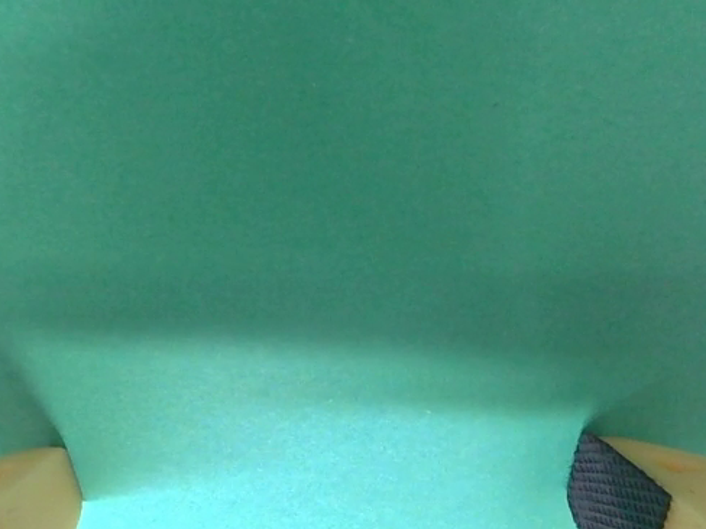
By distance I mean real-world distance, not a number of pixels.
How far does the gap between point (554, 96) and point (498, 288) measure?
2.5cm

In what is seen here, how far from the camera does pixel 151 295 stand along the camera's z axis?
73 mm

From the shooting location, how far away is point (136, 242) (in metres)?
0.070

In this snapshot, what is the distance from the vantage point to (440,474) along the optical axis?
0.306ft

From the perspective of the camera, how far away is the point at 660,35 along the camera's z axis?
62mm

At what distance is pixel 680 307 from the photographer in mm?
80

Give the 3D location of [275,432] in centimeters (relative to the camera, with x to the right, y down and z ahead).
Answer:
(-1.2, 2.6, 8.7)

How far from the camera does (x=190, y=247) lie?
7.1cm

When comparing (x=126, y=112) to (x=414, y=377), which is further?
(x=414, y=377)

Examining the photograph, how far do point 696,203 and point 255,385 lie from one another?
6.3cm

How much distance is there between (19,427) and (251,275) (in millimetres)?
45

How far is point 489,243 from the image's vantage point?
0.073m

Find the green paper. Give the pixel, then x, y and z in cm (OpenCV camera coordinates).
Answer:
(317,123), at (-0.4, -1.6, 6.4)

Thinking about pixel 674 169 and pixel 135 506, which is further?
pixel 135 506

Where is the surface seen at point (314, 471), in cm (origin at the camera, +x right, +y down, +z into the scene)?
(-0.6, 3.3, 9.1)

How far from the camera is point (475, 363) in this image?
0.270 ft

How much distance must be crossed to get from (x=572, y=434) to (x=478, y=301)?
3.1 centimetres
